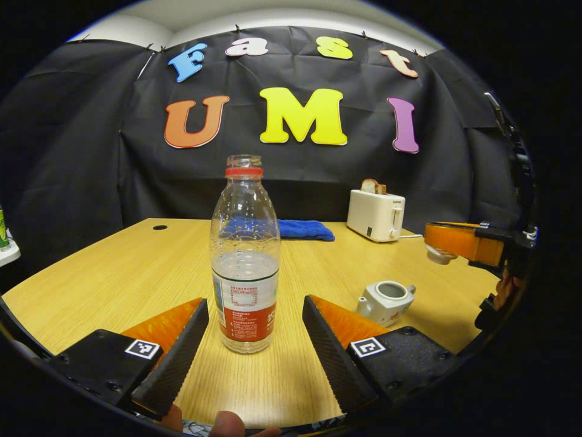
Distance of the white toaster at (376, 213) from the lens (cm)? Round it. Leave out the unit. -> 52
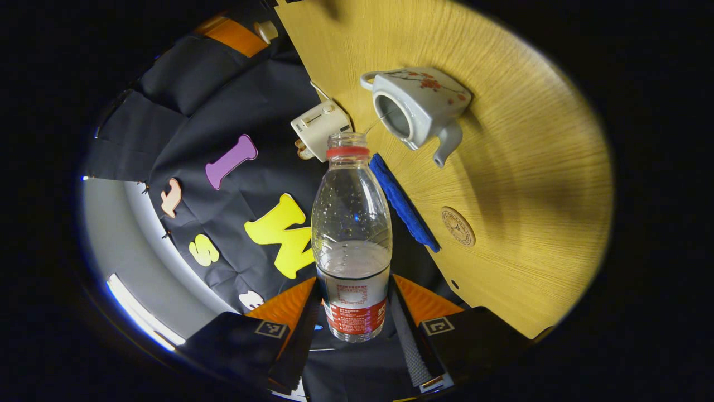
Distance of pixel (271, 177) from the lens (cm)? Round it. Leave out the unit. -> 65
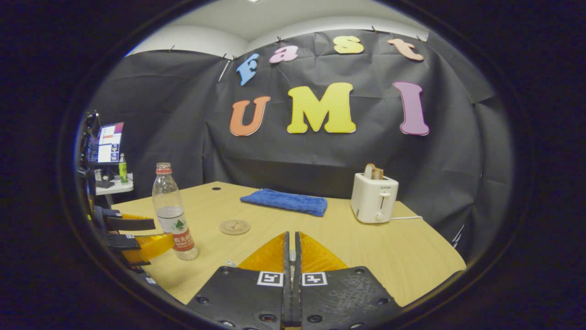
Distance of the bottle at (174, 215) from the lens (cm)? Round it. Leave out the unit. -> 18
